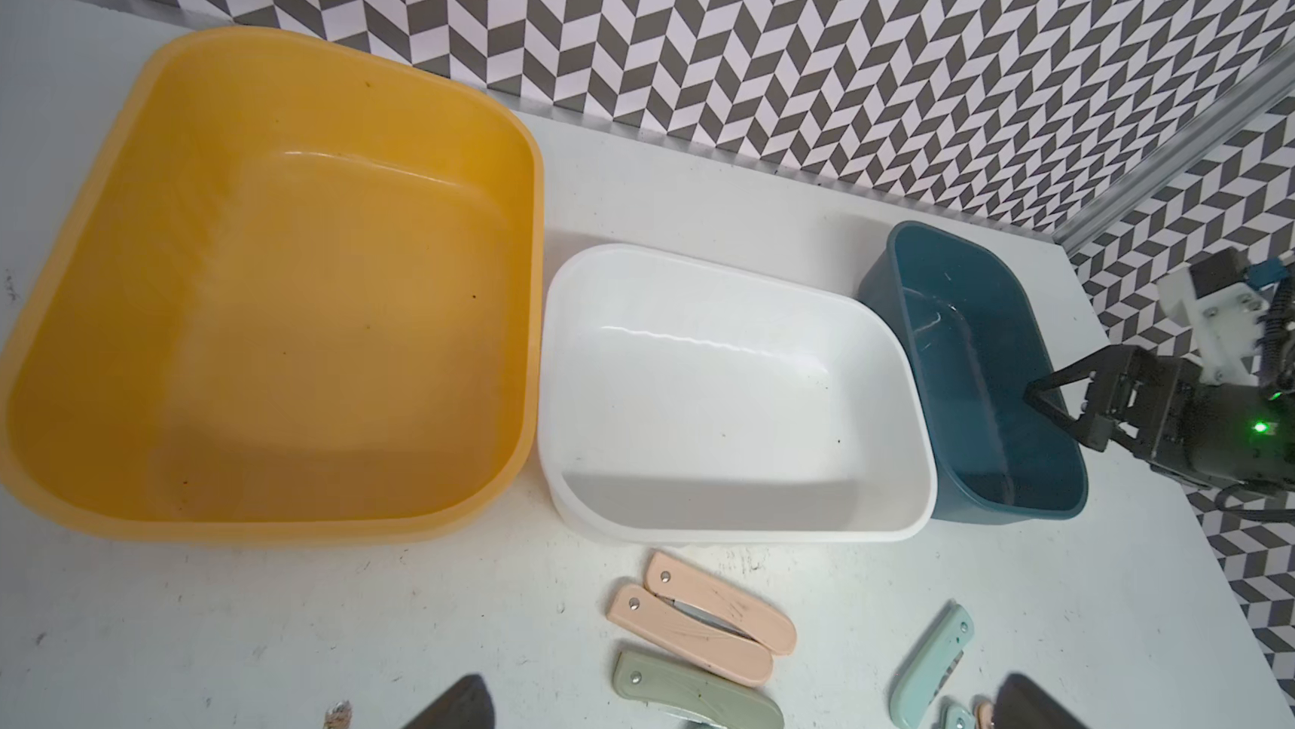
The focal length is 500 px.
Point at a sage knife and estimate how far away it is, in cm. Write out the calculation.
Location: (697, 692)
Endpoints: (615, 666), (783, 723)
Apparent span = √((783 − 615)² + (723 − 666)²) = 177 px
Actual span ≈ 10.1 cm
Distance = focal length × actual span / apparent span = 500 × 10.1 / 177 = 28.5 cm
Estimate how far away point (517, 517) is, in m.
0.280
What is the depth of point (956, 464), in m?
0.444
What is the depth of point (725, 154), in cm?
50.6
